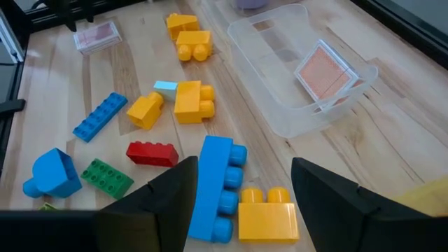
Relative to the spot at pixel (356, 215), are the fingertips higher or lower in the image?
The fingertips are higher in the image.
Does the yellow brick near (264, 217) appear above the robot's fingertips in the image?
No.
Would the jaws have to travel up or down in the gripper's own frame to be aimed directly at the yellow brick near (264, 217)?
To aim directly at the yellow brick near (264, 217), the end effector must shift, in its own frame, down.
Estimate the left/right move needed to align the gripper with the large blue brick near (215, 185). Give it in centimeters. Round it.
The lateral shift required before the jaws line up with the large blue brick near (215, 185) is 2 centimeters left.
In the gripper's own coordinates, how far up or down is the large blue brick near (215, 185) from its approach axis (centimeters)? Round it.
From the hand camera's perspective, the large blue brick near (215, 185) is offset from the gripper centerline by 11 centimeters down.
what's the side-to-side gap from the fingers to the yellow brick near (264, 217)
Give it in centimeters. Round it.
The lateral offset of the yellow brick near (264, 217) from the gripper fingertips is 3 centimeters right.
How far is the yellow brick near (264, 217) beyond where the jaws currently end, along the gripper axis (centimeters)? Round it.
Along the tool axis, the yellow brick near (264, 217) sits beyond the tool tip by 10 centimeters.
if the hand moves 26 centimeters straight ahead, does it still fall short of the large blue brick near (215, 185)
no
